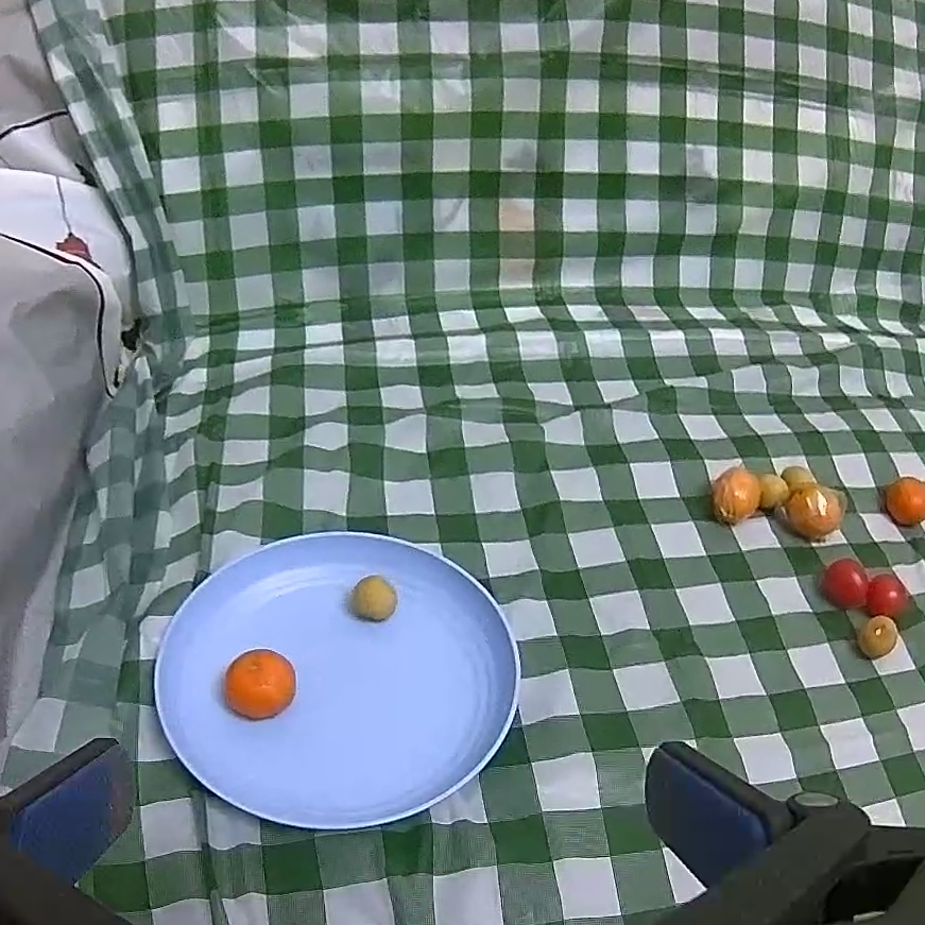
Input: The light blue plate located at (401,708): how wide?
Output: 19.3cm.
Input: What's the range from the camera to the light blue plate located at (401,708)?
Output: 41.6cm.
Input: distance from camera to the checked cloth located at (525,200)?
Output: 65.1cm.
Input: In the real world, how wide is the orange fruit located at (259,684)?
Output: 3.8cm.
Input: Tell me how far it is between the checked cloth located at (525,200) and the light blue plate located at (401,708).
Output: 47.7cm.
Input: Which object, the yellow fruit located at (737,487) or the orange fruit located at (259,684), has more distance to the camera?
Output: The yellow fruit.
